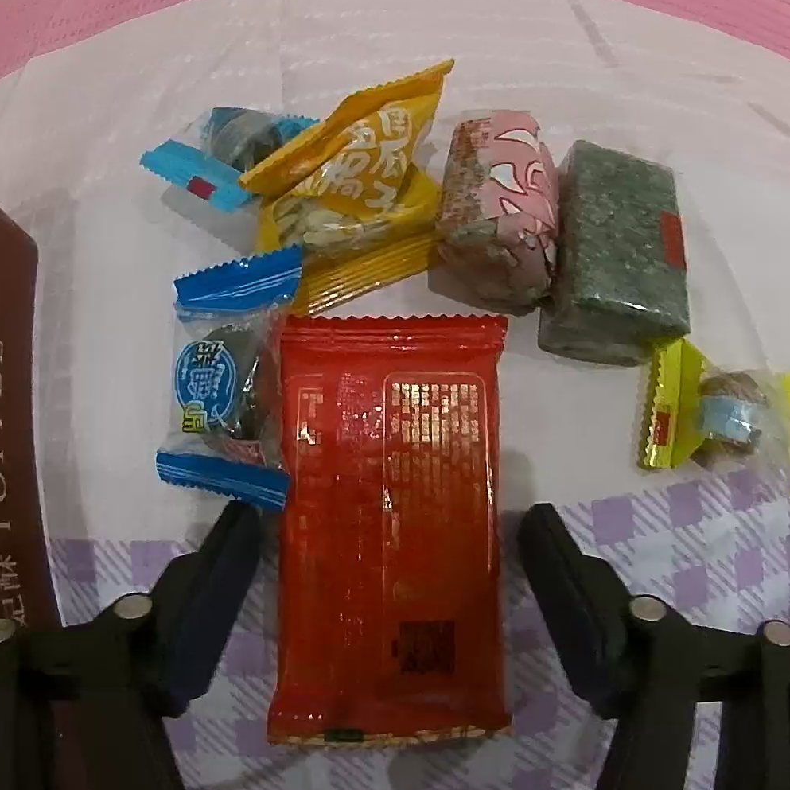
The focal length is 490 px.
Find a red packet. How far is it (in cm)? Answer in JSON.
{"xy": [388, 526], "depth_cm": 11.3}
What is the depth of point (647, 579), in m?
0.12
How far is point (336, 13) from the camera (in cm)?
18.0
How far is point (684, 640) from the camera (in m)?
0.06
